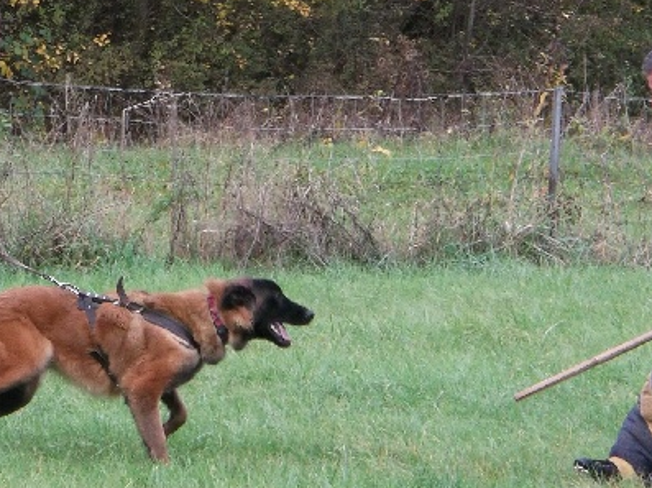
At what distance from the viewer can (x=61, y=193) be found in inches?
1020

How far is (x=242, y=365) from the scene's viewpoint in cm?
1884

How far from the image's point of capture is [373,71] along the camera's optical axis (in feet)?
172

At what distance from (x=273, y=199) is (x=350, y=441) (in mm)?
11186

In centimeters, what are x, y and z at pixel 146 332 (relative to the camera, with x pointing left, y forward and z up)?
(79, 1450, -39)

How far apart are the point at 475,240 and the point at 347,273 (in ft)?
6.17

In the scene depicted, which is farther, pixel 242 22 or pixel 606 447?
pixel 242 22

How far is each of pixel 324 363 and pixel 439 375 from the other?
91 cm

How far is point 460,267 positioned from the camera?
2608cm

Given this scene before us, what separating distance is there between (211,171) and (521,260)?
2605 millimetres

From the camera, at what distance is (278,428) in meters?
15.5

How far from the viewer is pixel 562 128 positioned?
95.4 ft

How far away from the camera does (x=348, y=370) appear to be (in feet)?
59.9

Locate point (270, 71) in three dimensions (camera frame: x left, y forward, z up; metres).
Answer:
(0.88, 51.82, 2.72)

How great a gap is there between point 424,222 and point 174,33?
25.0m

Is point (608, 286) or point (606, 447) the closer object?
point (606, 447)

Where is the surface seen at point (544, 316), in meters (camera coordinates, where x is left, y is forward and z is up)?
(-1.44, 21.63, -0.48)

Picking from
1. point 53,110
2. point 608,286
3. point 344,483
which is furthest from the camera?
point 53,110

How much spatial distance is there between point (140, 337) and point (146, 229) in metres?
11.7

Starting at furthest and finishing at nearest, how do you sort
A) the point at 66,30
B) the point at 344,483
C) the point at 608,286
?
the point at 66,30 > the point at 608,286 > the point at 344,483

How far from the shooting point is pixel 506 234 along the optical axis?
2688 cm

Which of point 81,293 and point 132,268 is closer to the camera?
point 81,293

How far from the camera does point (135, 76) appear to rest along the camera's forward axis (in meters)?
50.3
